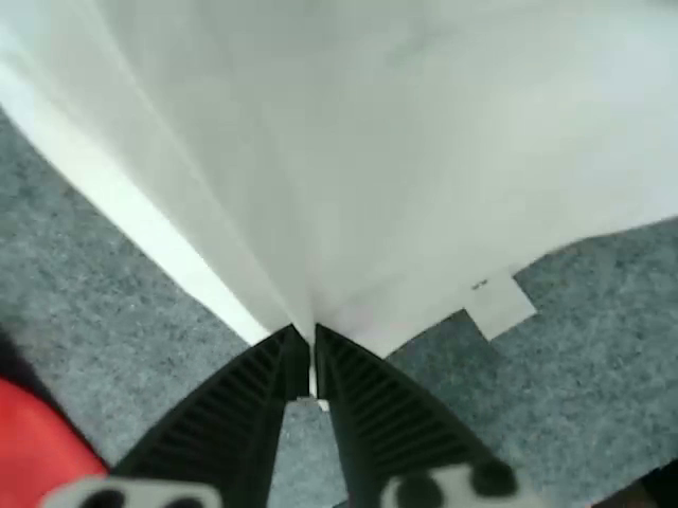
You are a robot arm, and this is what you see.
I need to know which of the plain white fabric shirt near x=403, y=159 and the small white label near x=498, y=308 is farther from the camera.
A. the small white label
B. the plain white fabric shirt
A
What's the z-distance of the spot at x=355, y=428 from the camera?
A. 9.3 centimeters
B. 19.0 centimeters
A
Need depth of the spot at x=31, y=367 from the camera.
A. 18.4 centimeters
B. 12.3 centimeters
A
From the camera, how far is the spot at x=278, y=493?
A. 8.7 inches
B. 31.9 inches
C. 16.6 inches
A
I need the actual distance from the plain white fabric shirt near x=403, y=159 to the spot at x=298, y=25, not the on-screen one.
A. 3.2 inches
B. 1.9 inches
B
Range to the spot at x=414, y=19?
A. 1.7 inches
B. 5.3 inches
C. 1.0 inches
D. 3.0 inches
B
